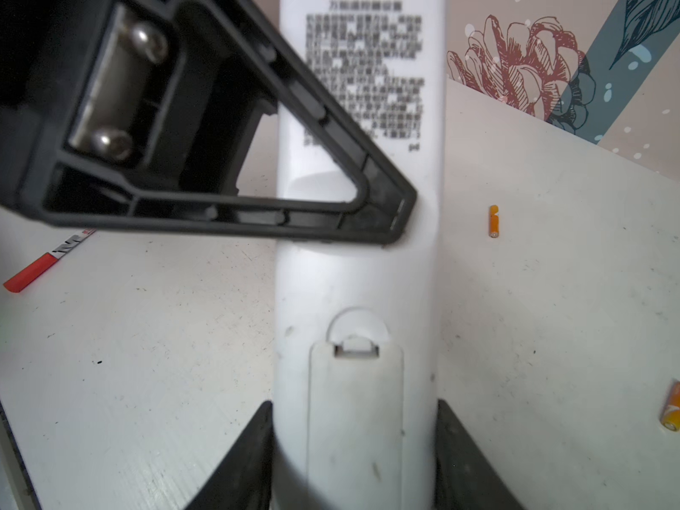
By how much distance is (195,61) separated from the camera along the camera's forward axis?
0.067 meters

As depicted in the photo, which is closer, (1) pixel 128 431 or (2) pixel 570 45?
(1) pixel 128 431

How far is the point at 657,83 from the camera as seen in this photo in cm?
37.6

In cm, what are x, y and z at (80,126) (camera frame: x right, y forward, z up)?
(-4.9, 5.7, 2.3)

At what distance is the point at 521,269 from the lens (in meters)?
0.308

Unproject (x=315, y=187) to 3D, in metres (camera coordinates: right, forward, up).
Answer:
(-0.006, 0.076, 0.017)

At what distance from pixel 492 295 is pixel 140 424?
1.085 ft

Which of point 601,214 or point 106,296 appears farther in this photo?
point 601,214

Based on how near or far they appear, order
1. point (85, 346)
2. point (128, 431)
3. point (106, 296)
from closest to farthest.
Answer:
1. point (128, 431)
2. point (85, 346)
3. point (106, 296)

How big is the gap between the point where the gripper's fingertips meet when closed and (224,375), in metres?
0.193

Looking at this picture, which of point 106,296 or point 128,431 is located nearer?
point 128,431

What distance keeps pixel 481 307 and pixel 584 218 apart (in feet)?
0.663

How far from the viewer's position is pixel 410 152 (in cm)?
7.5

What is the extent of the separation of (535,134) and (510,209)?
0.582 ft

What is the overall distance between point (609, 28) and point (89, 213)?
2.017ft

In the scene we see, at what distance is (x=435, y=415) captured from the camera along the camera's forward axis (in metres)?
0.080

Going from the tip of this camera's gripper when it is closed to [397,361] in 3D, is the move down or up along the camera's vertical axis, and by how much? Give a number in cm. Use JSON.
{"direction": "up", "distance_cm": 2.3}

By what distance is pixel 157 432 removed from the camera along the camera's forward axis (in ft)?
0.758

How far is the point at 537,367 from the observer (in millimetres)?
253

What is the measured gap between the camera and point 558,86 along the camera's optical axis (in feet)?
1.487

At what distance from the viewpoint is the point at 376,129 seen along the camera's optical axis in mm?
75

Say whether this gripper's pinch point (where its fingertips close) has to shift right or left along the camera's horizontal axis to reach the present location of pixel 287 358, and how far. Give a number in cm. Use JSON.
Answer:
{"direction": "left", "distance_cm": 1.8}

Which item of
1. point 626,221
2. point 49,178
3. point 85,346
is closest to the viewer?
point 49,178

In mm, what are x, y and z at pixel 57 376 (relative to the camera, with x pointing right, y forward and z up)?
(-235, 254, -95)

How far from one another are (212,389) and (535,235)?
37.5 centimetres

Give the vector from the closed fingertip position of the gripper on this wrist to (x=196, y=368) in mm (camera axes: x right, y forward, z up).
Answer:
(-127, 161, -42)

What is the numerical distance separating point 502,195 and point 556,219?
0.227 feet
